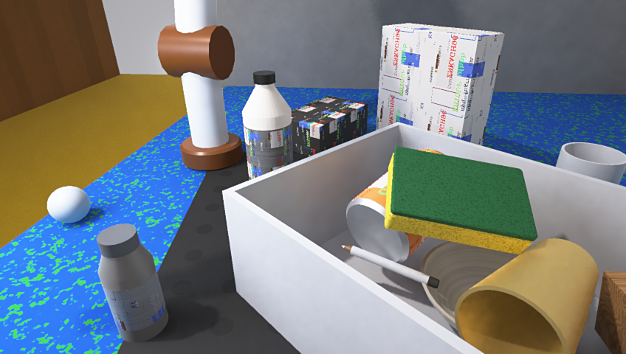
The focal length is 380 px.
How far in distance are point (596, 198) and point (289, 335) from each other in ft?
1.000

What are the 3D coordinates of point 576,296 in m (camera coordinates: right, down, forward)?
(0.174, 0.079, 0.254)

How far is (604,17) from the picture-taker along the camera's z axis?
3.122 feet

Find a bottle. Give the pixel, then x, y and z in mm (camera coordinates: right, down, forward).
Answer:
(131, 284), at (-150, 88, 316)

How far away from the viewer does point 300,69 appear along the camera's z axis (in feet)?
3.682

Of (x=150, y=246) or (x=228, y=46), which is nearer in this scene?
(x=150, y=246)

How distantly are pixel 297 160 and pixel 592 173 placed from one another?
0.427m

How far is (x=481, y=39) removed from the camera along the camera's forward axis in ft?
1.548

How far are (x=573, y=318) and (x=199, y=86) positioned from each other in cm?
54.8

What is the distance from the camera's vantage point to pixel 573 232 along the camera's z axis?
376 millimetres

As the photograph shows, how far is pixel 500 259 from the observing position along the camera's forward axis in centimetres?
39.5

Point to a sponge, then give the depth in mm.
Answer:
(458, 200), 311 mm

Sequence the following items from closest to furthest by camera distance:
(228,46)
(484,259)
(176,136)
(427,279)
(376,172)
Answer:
(427,279) < (484,259) < (376,172) < (228,46) < (176,136)

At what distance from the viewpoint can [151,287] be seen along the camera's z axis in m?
0.333

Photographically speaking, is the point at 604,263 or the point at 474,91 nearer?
the point at 604,263

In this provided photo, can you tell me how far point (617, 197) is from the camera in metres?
0.339

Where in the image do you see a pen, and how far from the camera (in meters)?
(393, 266), 0.354 meters

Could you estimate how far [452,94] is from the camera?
1.700 ft

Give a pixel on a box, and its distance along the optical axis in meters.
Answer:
(438, 79), 0.531 meters

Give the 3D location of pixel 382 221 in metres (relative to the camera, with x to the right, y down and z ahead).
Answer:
(0.061, 0.040, 0.341)

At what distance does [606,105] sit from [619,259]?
77.5 cm
